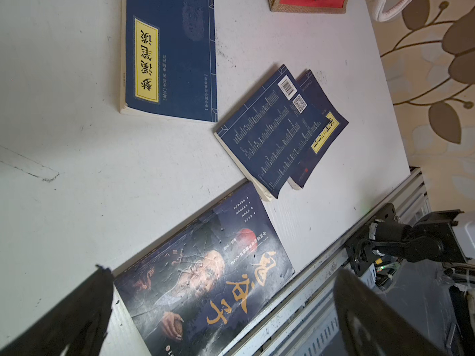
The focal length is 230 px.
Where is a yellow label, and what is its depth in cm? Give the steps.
Pixel: (147, 61)
Edges: (146, 24), (147, 100)
Size in the image = √((147 - 146)² + (100 - 24)²) = 76 px
Actual size ≈ 9.3 cm
Distance = focal length · actual size / size in the image = 230 · 9.3 / 76 = 28.1 cm
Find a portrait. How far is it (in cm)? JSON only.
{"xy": [202, 266], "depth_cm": 28.4}
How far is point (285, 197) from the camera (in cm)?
38.3
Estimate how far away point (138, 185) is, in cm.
27.1
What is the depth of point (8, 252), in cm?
20.8
